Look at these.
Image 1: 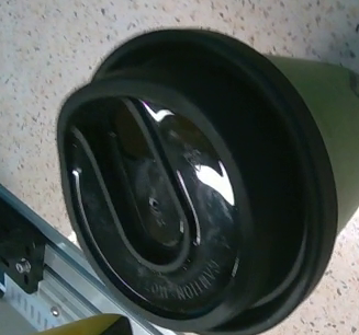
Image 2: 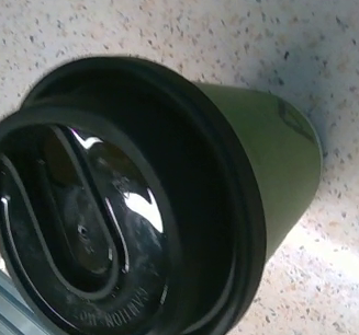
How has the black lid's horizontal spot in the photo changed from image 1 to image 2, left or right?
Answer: left
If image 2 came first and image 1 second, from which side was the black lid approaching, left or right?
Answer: left
